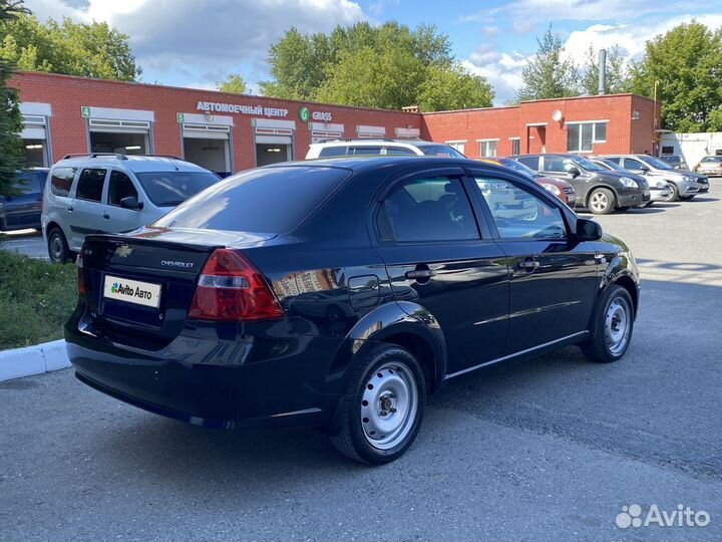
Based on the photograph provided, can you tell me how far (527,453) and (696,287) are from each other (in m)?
5.93

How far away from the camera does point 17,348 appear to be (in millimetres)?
5465

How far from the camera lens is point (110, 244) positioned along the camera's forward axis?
3754 mm

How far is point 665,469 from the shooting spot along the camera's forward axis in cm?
359

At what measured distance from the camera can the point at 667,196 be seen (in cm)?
2141

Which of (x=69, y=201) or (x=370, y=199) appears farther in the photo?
(x=69, y=201)

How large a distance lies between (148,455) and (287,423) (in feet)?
3.56

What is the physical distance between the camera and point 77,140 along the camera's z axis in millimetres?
23906

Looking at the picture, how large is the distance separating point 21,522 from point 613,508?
2.81m

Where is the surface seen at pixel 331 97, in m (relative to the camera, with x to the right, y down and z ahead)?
(-2.83, -16.56, 63.44)

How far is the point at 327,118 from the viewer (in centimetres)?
3456

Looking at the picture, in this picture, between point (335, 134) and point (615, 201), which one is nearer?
point (615, 201)

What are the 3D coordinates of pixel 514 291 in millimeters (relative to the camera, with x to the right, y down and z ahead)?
(1033, 138, 4445)

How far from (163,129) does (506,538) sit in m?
26.6

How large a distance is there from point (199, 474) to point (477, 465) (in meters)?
1.53

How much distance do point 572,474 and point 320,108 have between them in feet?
106

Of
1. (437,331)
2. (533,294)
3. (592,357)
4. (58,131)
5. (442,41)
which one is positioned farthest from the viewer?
(442,41)

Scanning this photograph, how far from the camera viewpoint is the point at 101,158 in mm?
10680

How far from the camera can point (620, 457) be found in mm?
3738

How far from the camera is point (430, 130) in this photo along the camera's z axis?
42.8m

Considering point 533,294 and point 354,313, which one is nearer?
point 354,313

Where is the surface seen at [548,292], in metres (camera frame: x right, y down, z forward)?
(1.34, 0.15, 4.74)

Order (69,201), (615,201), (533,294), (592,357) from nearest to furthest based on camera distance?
(533,294)
(592,357)
(69,201)
(615,201)
